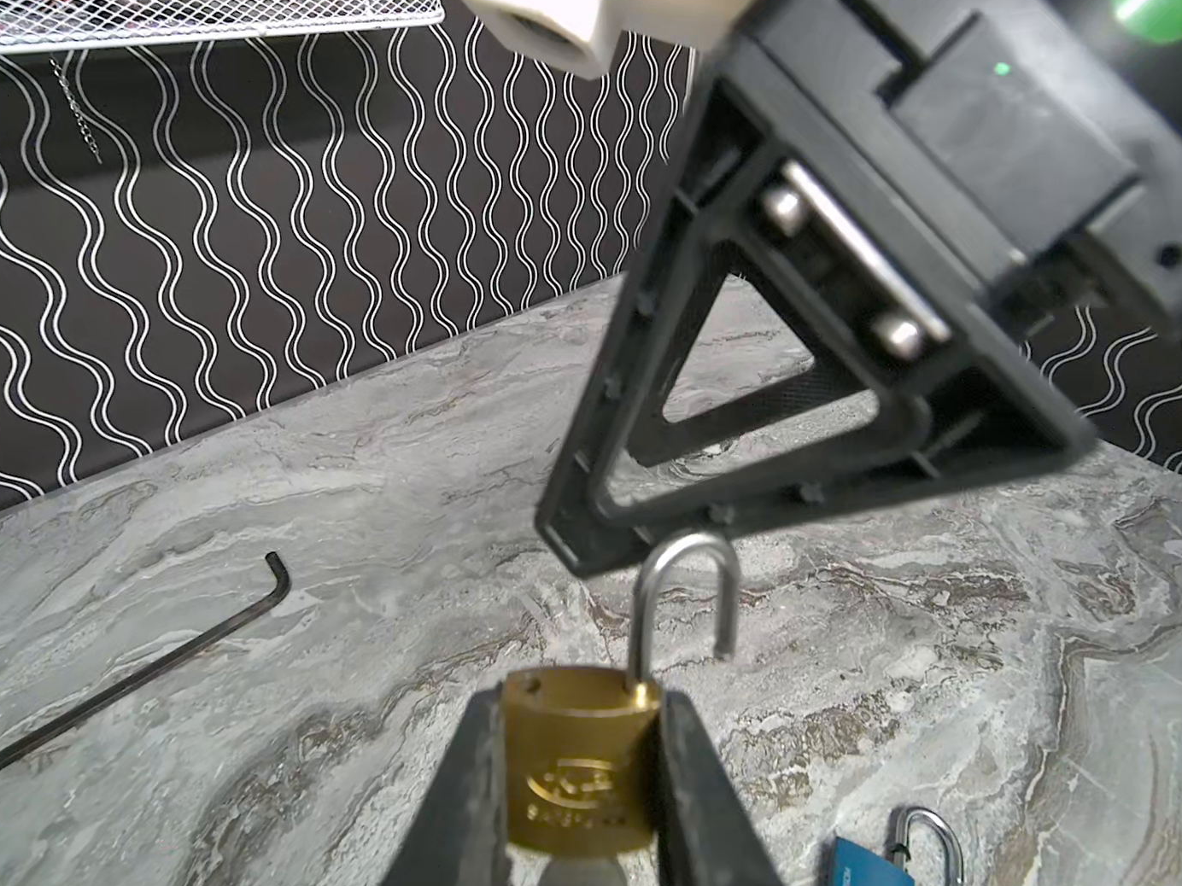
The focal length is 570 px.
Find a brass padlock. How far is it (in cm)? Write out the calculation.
Location: (582, 768)
Edges: (538, 850), (675, 536)
Apparent size = √((675 − 538)² + (850 − 536)²) = 343 px
Actual size ≈ 4.6 cm
Depth = focal length × actual size ÷ apparent size = 570 × 4.6 ÷ 343 = 7.6 cm
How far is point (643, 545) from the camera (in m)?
0.100
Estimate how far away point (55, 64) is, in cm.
40.8
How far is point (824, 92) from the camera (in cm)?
6.9
